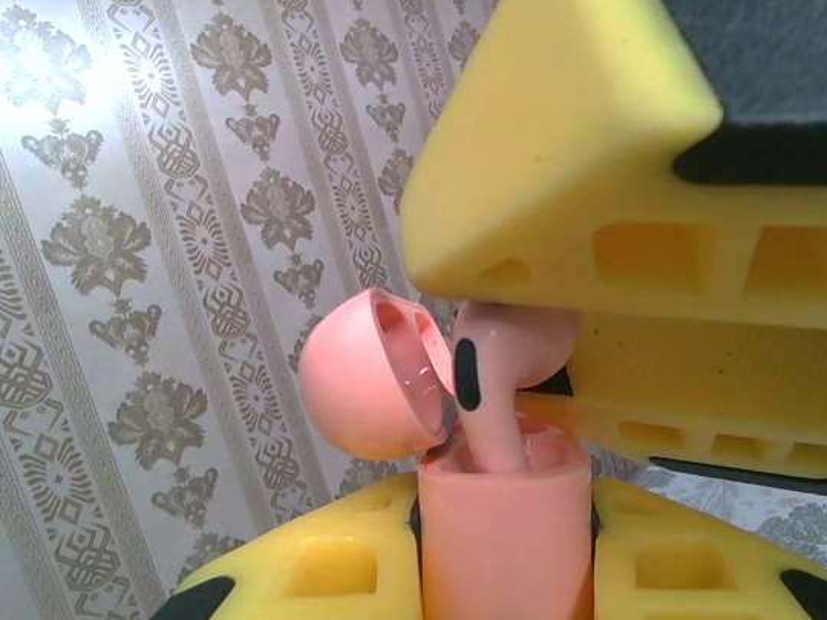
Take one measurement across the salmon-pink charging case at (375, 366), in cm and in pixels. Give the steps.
Real size ≈ 2.2 cm
Edges: (375, 290), (375, 460)
Size in pixels = 460 - 290 = 170 px
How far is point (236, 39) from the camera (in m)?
0.514
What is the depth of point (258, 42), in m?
0.527
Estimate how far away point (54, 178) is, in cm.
41.9
